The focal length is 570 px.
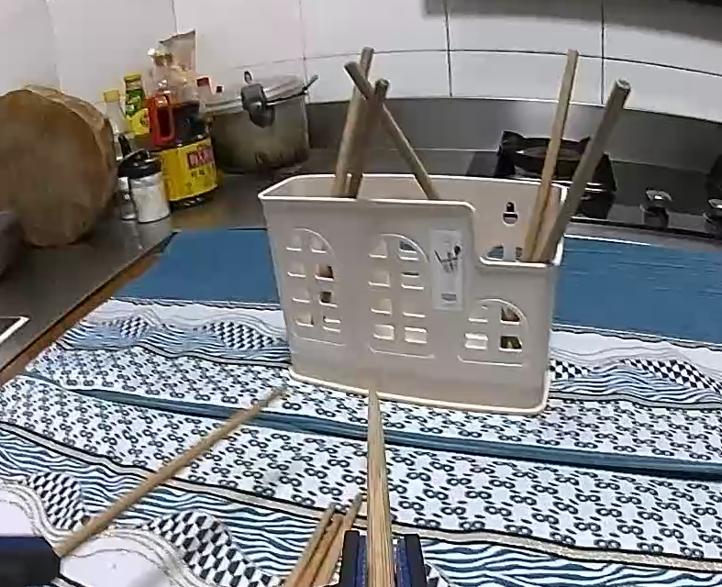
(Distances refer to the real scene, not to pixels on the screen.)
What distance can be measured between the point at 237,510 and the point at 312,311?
0.147 meters

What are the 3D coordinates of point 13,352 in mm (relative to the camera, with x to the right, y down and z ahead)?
(-413, 51, 580)

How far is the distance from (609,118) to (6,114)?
979mm

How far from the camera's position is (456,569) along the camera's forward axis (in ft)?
0.861

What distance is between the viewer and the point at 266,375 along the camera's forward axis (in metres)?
0.434

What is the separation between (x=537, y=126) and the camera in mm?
1150

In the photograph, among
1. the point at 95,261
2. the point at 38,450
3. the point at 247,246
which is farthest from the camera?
the point at 95,261

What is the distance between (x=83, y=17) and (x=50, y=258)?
516 millimetres

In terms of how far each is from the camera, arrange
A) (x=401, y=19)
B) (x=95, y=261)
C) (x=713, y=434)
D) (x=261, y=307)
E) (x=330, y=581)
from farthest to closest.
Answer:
(x=401, y=19), (x=95, y=261), (x=261, y=307), (x=713, y=434), (x=330, y=581)

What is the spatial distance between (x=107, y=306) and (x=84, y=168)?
1.259 ft

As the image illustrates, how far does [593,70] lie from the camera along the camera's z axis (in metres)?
1.081

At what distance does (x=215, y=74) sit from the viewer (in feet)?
4.293

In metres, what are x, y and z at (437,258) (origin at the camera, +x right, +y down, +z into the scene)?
(0.045, -0.022, 0.337)

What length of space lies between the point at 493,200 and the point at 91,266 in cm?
66.0

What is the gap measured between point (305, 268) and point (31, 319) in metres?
0.489

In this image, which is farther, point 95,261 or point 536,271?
point 95,261

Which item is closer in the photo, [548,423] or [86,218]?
[548,423]

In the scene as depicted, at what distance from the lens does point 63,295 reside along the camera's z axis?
0.713 meters

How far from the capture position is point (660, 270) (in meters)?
0.520

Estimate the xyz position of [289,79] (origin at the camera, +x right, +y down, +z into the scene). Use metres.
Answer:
(-0.153, -0.472, 1.166)

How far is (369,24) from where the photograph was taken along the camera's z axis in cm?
117.0

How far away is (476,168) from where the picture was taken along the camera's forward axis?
1.071 metres

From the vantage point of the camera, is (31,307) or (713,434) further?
(31,307)
